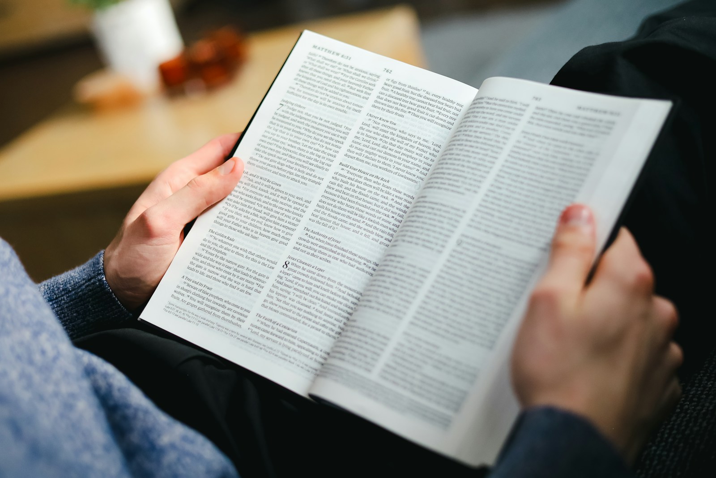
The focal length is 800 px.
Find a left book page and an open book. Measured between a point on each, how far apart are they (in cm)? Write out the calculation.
Left book page: at (307, 209), depth ≈ 48.2 cm
Open book: at (399, 236), depth ≈ 44.8 cm
Offset in the image plane ≈ 5.6 cm
Depth offset = 48.2 − 44.8 = 3.4 cm
Straight-line distance = √(offset in the image plane² + depth offset²) = √(5.6² + 3.4²) = 6.6 cm
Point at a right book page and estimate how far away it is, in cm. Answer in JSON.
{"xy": [483, 261], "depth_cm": 41.2}
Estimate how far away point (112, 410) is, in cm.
41.3
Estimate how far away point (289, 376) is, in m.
0.444
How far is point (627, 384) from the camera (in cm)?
37.0
